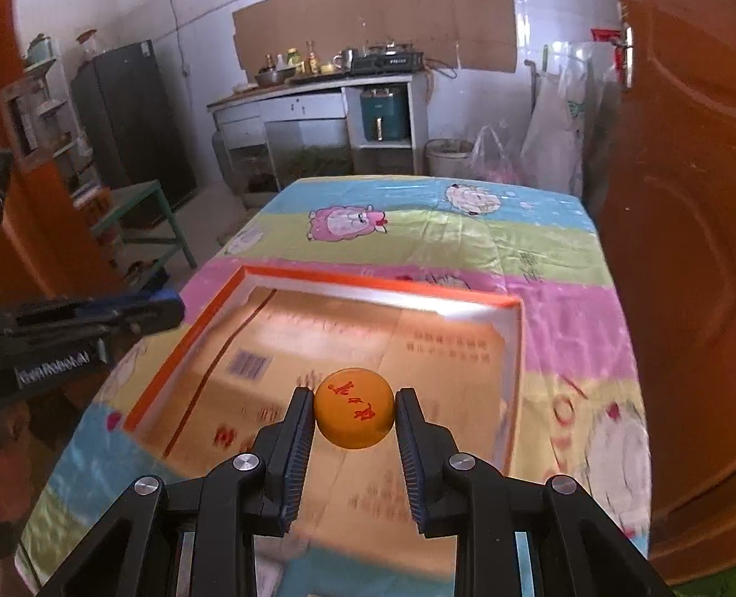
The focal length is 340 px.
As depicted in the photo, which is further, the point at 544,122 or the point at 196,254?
the point at 196,254

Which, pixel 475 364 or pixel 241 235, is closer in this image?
pixel 475 364

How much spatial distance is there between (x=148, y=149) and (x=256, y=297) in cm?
252.3

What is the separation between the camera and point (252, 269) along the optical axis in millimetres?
370

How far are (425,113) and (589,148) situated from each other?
0.87m

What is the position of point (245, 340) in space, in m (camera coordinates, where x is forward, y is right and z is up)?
(0.315, -0.120, -0.040)

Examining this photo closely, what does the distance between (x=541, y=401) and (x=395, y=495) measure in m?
0.14

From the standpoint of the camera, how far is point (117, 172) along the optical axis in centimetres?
183.8

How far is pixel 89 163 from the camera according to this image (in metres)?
1.69

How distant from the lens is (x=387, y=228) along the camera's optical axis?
0.45 m

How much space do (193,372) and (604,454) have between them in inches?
14.57

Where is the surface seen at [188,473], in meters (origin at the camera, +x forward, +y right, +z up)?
(0.213, -0.142, -0.138)

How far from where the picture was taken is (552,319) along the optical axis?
299mm

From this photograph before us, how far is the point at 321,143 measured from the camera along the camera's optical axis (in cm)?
191.9

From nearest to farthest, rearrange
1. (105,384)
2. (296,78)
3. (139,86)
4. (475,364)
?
(475,364) < (105,384) < (296,78) < (139,86)

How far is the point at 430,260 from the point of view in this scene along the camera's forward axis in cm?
38.5

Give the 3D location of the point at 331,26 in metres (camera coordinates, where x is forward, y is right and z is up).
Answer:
(1.555, -0.204, 1.667)

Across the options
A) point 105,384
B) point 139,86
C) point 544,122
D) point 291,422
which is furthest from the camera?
point 139,86

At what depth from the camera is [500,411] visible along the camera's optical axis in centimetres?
23.0

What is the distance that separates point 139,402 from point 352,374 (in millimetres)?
238

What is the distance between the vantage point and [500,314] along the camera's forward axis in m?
0.29

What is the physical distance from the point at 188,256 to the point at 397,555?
5.879 feet

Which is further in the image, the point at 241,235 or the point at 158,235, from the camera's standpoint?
the point at 158,235
